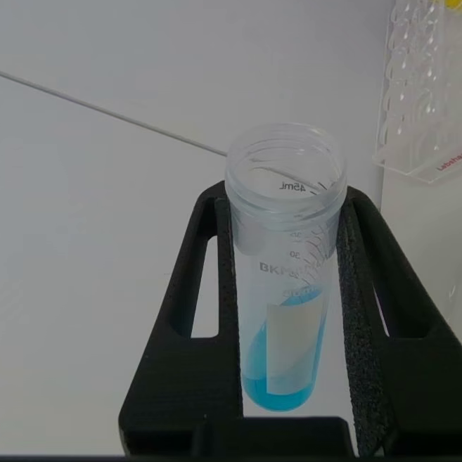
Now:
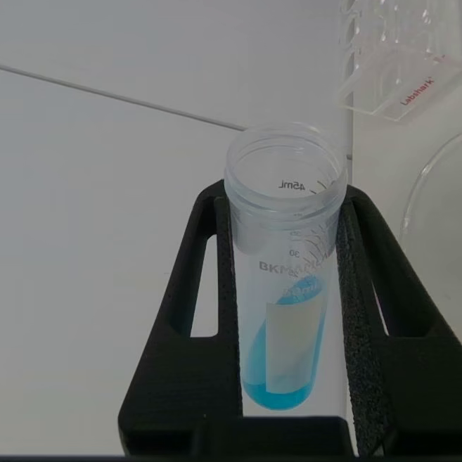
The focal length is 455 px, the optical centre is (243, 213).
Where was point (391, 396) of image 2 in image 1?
on the gripper
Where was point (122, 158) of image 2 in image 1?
[165, 193]
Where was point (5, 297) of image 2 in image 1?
[45, 318]
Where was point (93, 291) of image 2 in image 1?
[126, 319]
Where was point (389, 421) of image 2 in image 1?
on the gripper
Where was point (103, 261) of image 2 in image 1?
[138, 291]
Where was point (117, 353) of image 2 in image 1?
hidden
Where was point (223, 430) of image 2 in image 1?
on the gripper
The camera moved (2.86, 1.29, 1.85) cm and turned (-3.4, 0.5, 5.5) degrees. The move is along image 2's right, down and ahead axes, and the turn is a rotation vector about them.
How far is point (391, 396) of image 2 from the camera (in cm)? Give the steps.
Match in image 1: it moves with the camera, so can't triangulate
Depth by eye: about 6.8 cm
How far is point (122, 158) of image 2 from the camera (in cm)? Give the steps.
Match in image 1: (165, 193)
Lens distortion: small
Without the rotation = (165, 193) rotated by (3.4, -0.5, -5.5) degrees = (158, 174)
Disparity in x = 158 - 122 = 36 px
Pixels from centre = 158 - 243 = -85 px
Depth = (focal length * move right - pixels from centre * move ahead) / disparity = (455 * 2.86 - (-85) * 1.85) / 36 = (1301.3 - (-157.25)) / 36 = 1458.55 / 36 = 40.5 cm
